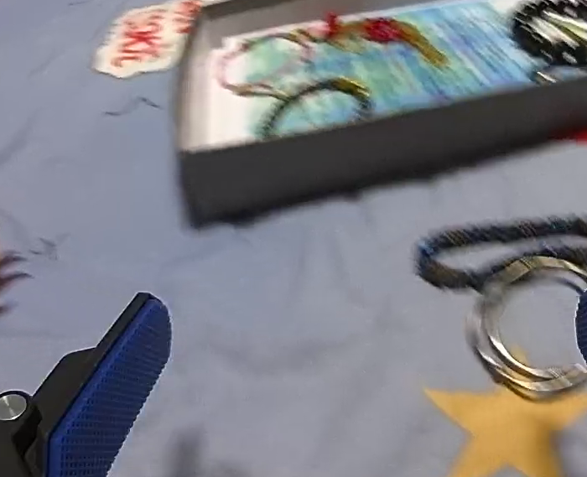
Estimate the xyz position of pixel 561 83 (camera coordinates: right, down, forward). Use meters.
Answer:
(0.119, -0.067, 0.201)

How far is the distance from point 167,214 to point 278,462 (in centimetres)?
13.2

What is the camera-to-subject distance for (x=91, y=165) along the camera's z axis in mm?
272

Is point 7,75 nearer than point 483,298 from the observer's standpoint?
No

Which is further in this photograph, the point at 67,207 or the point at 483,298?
the point at 67,207

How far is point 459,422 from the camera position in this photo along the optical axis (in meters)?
0.140

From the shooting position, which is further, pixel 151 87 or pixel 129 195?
pixel 151 87

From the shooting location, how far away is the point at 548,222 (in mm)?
183

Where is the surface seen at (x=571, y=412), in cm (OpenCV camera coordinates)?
(8.0, 5.5, 13.3)

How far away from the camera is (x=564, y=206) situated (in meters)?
0.189

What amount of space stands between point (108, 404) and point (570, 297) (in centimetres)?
14.8

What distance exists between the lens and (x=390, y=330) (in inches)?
6.64

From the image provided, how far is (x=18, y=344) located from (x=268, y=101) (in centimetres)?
18.9

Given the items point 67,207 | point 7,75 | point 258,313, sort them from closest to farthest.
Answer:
1. point 258,313
2. point 67,207
3. point 7,75

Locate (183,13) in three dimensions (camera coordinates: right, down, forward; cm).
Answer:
(-10.0, -18.7, 40.7)

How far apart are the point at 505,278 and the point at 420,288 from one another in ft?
0.100

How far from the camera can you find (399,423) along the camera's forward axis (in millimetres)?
144

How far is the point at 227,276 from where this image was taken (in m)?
0.201

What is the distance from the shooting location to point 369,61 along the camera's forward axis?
30.6 cm

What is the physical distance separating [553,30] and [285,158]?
0.229 meters

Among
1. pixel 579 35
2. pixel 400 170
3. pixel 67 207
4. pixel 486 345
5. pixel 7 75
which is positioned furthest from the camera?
pixel 7 75

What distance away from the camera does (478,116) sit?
208 millimetres
